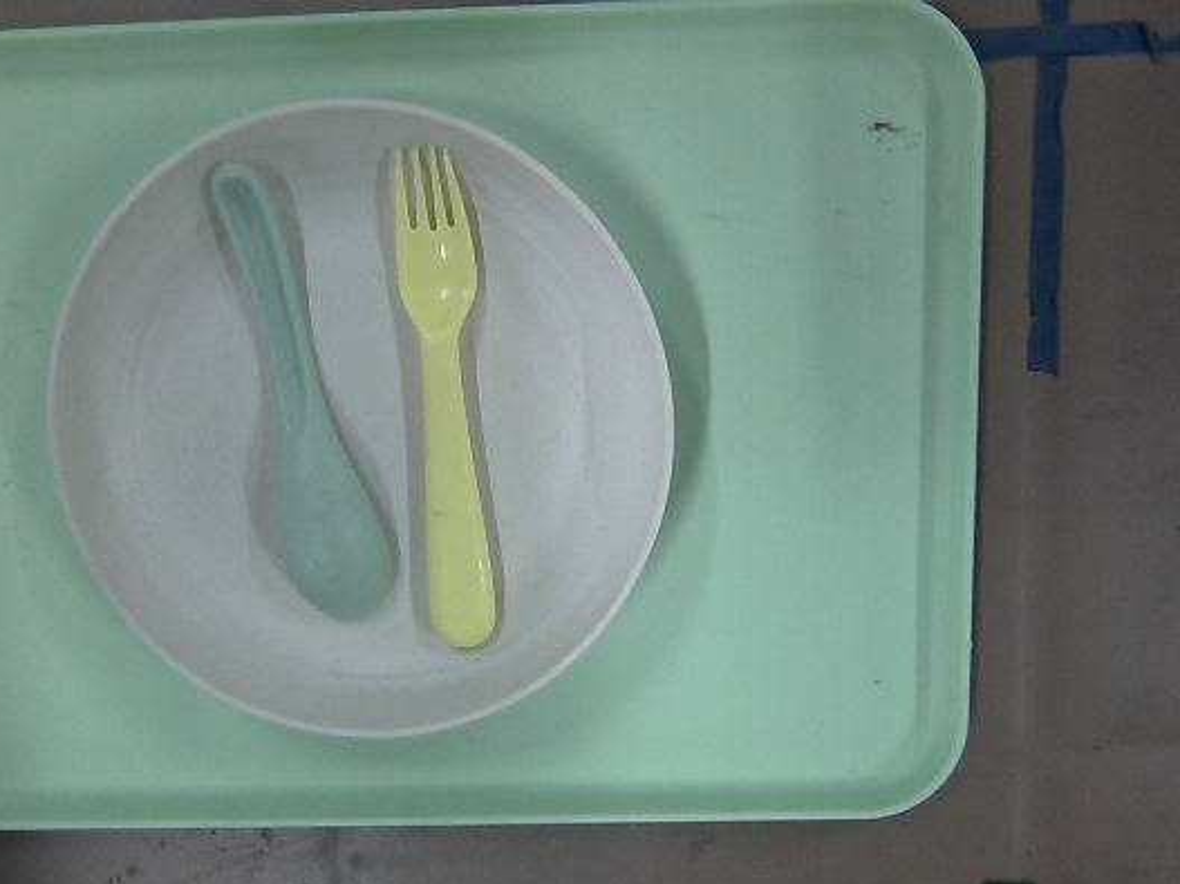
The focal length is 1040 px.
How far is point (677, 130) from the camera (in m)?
0.332
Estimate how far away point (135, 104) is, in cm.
33.4
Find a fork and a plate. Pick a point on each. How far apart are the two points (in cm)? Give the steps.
Fork: at (435, 247), depth: about 32.9 cm
Plate: at (157, 390), depth: about 34.5 cm
Gap in the image plane: about 10.4 cm
Depth gap = 34.5 - 32.9 = 1.6 cm
Distance = sqrt(gap in the image plane^2 + depth gap^2) = sqrt(10.4^2 + 1.6^2) = 10.5 cm
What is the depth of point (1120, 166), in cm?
33.1
